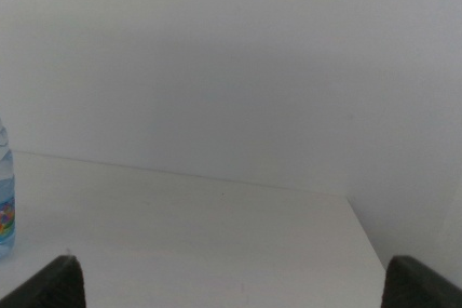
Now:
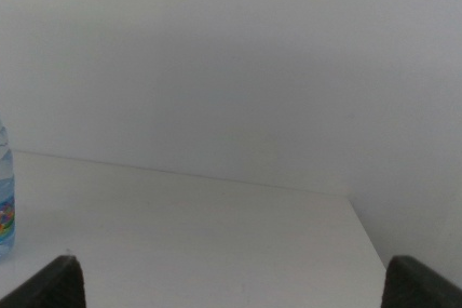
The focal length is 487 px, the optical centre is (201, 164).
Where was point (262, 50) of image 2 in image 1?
[262, 51]
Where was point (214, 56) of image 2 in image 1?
[213, 57]
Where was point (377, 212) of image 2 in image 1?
[376, 212]
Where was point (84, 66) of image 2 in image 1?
[84, 67]
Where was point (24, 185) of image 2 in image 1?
[24, 185]
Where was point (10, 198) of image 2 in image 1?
[10, 198]
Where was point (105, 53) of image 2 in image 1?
[105, 54]
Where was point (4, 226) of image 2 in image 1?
[5, 226]
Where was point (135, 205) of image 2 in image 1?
[135, 206]
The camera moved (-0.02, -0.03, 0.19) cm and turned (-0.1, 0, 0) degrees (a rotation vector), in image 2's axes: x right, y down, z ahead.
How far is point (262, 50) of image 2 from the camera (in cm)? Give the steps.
Same point in image 1: (262, 51)
Lens distortion: small
With the camera's turn undone = (262, 51) rotated by (0.1, 0, 0) degrees = (262, 50)
Shift in x = 262 − 262 = 0 px, too small to triangulate
Estimated depth ≈ 59.5 cm
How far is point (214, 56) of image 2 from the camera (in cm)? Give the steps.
Same point in image 1: (213, 57)
Lens distortion: small
With the camera's turn undone = (213, 57) rotated by (0.1, 0, 0) degrees = (213, 56)
Shift in x = 213 − 214 = -1 px, too small to triangulate
Estimated depth ≈ 59.9 cm
